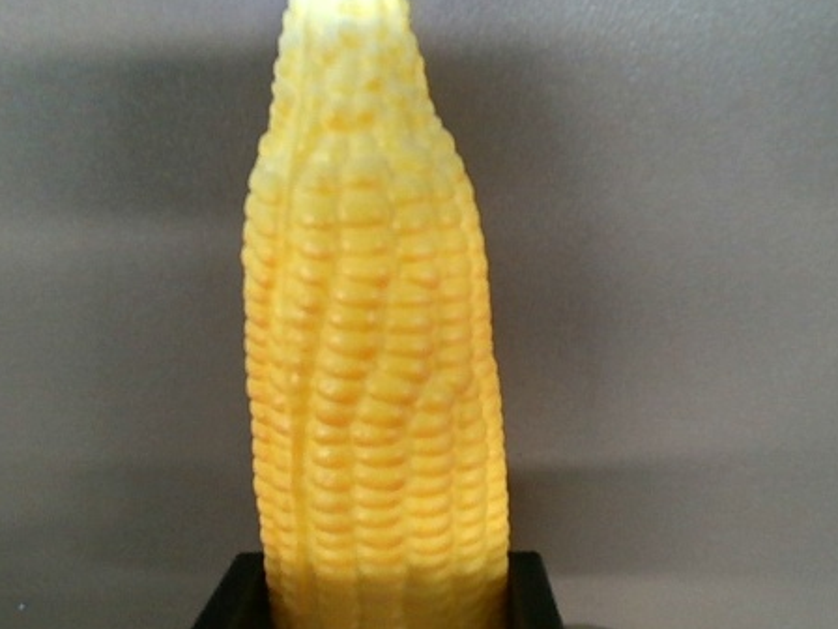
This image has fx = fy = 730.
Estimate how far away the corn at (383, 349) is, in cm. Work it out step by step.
True size ≈ 4.0 cm
Opposite edges: (247, 359), (490, 342)
Apparent size = sqrt((490 - 247)^2 + (359 - 342)^2) = 244 px
Depth = focal length * true size / apparent size = 730 * 4.0 / 244 = 12.0 cm
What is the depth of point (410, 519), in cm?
12.0
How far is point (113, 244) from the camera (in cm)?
14.8
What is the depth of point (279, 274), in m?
0.11
